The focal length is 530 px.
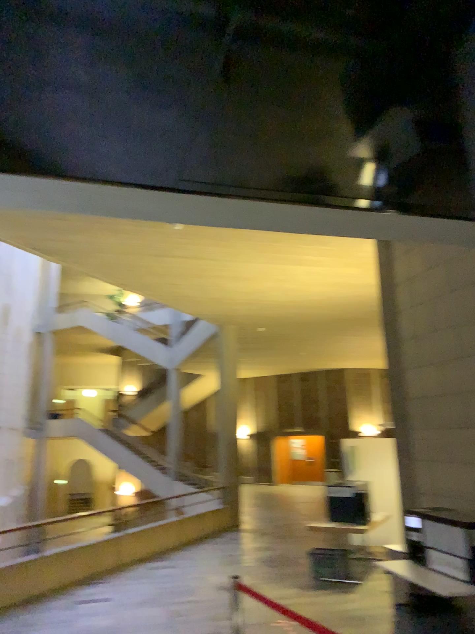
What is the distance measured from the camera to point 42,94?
1.56 metres

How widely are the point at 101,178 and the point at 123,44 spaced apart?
0.76 m

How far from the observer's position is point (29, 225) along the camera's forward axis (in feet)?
8.12

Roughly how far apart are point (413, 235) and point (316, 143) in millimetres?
927

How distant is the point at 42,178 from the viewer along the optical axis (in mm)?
2082

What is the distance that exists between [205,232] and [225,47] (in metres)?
1.22

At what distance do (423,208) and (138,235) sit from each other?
4.48ft

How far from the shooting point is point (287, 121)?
1.73m

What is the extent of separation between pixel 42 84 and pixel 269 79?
66 cm

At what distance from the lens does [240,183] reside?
2.21 meters

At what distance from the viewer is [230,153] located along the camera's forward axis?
6.46ft

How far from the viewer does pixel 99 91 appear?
155 centimetres

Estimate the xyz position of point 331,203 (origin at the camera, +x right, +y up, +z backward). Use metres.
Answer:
(0.43, 0.48, -2.37)

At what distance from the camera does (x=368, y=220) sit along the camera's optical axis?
2.52 metres

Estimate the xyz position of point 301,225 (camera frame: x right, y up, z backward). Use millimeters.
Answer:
(313, 406, -2516)

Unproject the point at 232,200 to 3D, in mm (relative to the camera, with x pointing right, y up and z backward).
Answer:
(-17, 486, -2334)

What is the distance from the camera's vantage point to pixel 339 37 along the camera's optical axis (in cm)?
138
